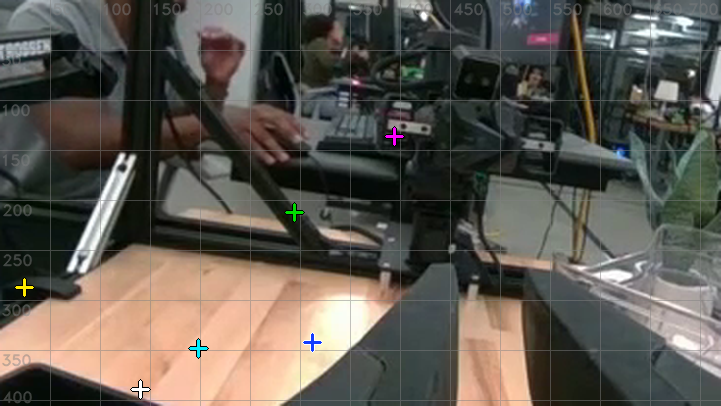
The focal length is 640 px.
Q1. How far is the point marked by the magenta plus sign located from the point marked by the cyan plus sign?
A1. Around 26.1 cm.

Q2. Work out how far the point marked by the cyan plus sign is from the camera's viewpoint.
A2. Around 57.4 cm.

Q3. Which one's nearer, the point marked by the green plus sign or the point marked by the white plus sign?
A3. The point marked by the white plus sign.

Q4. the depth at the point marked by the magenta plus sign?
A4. Around 62.0 cm.

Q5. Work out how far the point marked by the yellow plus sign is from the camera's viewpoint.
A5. Around 63.9 cm.

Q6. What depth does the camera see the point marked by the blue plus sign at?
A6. Around 61.0 cm.

